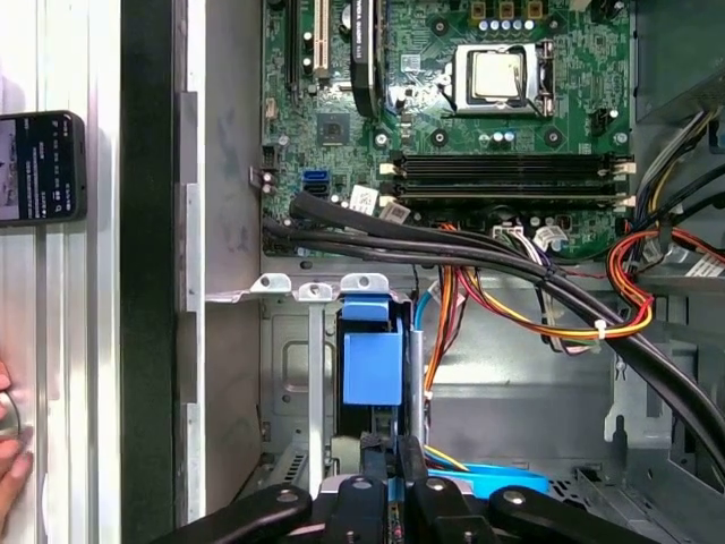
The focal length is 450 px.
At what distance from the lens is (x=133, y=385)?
0.490ft

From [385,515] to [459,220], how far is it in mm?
213

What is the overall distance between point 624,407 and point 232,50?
11.75 inches

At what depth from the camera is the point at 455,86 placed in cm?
29.2

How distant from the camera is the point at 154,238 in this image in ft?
0.489

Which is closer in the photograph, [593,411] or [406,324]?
[406,324]

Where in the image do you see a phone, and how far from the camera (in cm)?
(40, 164), 31.7 cm

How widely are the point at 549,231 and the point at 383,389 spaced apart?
0.174 meters

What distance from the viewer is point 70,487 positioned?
0.332 metres

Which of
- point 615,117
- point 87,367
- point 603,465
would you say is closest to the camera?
point 615,117

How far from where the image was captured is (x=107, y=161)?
327mm

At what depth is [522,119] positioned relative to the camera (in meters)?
0.294

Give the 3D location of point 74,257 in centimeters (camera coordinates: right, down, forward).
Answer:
(-21.5, -1.5, 33.0)

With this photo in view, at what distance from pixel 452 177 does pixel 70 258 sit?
11.14 inches

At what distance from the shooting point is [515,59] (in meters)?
0.289

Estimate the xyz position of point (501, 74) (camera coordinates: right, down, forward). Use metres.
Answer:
(0.090, -0.132, 0.289)

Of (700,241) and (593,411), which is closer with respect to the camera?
(700,241)

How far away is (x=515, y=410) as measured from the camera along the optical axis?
31.2cm
